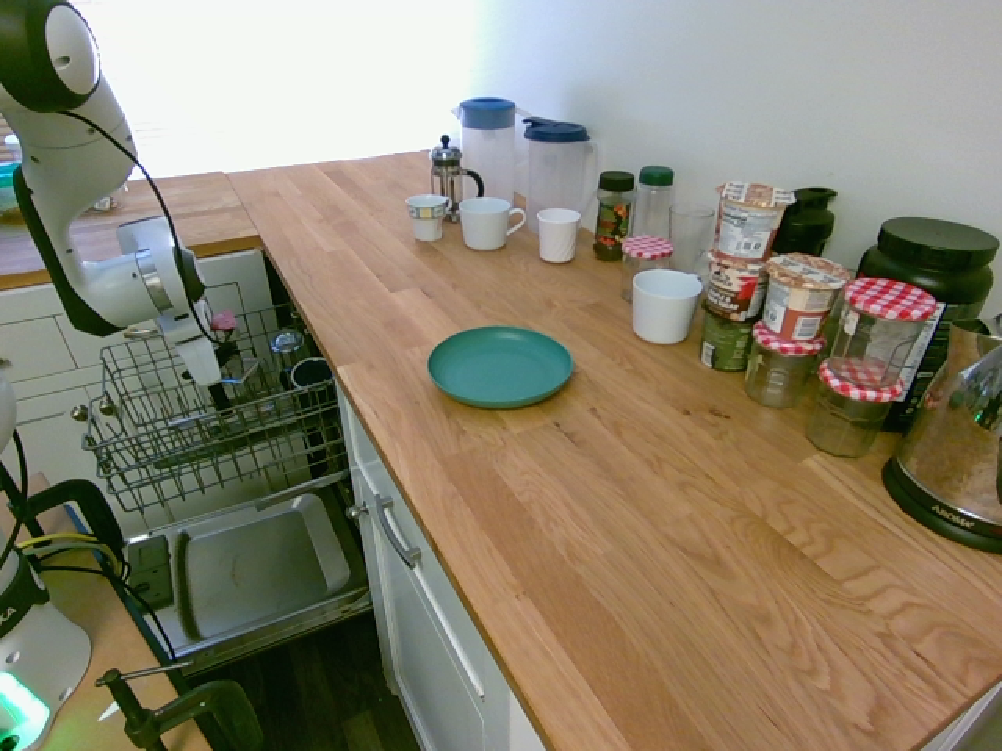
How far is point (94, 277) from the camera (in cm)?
81.3
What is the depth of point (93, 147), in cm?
65.2
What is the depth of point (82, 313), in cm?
80.8
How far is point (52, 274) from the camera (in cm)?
76.6
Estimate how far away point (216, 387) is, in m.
1.04
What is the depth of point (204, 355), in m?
0.94
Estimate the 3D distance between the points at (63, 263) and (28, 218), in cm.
7.1
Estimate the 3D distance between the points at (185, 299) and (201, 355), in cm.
10.3
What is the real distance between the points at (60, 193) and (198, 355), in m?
0.31
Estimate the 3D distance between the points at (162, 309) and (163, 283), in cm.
4.2
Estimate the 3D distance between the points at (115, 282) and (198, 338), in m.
0.15
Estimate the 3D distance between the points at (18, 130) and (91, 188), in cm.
8.3
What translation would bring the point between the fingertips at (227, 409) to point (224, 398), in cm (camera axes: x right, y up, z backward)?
0.5, 2.1, 2.4
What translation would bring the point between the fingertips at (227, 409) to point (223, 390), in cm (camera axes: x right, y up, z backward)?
0.7, 3.5, 3.3
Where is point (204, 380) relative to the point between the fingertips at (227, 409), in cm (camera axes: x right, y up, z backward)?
2.3, 5.2, 13.3
